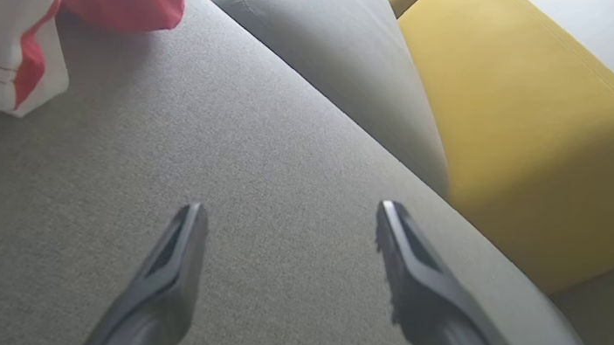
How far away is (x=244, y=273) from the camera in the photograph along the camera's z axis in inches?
9.55

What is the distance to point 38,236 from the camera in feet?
0.575

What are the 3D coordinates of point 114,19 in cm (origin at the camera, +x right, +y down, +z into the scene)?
(-11.5, -9.1, 25.0)

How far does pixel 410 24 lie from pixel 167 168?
1476mm

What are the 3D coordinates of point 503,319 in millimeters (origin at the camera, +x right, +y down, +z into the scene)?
(207, 155, 454)

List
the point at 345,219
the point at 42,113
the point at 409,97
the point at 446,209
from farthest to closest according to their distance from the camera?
1. the point at 409,97
2. the point at 446,209
3. the point at 345,219
4. the point at 42,113

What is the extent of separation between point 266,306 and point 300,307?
27mm

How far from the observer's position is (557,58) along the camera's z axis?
933mm

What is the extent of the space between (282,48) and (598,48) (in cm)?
111.1

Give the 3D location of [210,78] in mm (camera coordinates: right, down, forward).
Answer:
(-75, -73, 332)

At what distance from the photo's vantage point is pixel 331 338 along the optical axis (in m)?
0.262

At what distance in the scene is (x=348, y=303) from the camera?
0.290 m

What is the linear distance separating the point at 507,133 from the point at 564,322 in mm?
370

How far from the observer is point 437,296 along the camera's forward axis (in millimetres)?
78

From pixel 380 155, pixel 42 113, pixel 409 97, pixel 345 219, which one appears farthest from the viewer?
pixel 409 97

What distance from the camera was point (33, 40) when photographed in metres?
0.178

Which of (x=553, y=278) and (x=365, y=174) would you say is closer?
(x=365, y=174)

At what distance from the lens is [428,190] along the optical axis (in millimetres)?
555

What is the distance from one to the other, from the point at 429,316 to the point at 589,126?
2.734ft

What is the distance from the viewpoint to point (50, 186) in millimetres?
189

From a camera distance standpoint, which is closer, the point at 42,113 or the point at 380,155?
the point at 42,113

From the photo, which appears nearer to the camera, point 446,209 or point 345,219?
point 345,219

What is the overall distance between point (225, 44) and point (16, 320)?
0.964 ft
